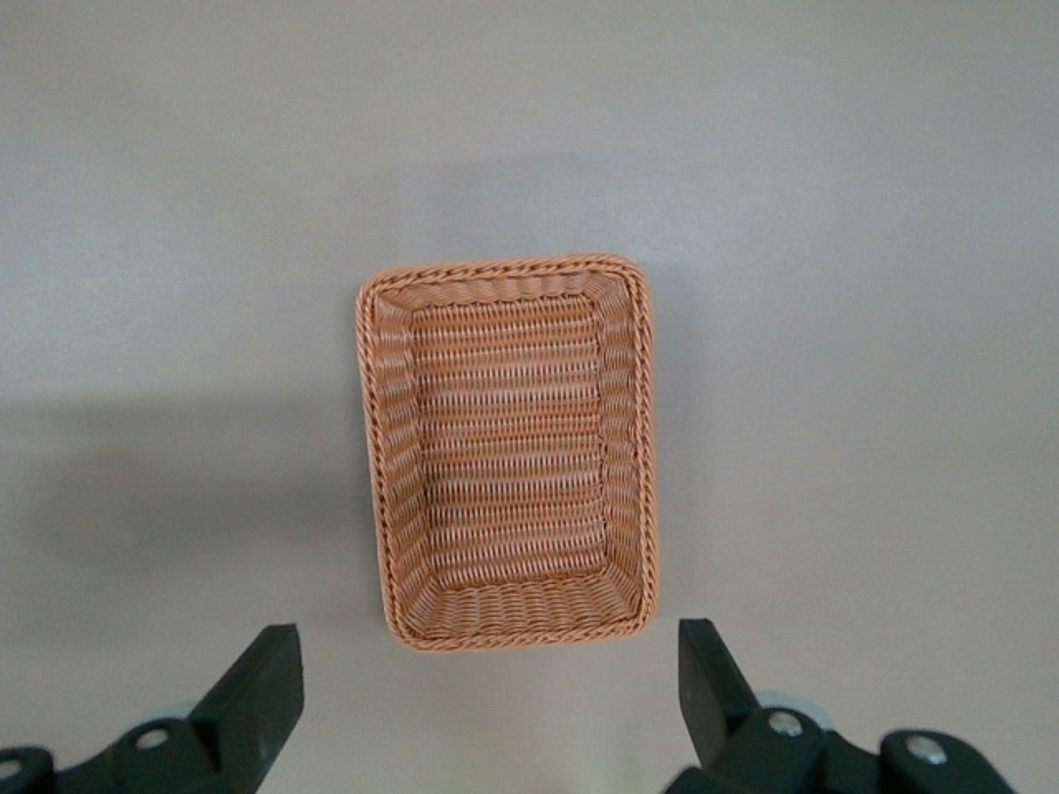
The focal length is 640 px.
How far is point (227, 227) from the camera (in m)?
0.568
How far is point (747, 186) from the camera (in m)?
0.566
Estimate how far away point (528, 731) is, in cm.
63.8
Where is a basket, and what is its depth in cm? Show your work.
Position in the image: (505, 449)
Edges: (499, 263), (527, 645)
Size in the image = √((527 - 499)² + (645 - 263)²) = 383 px
Actual size ≈ 33.3 cm
Depth = focal length × actual size / size in the image = 640 × 33.3 / 383 = 55.6 cm
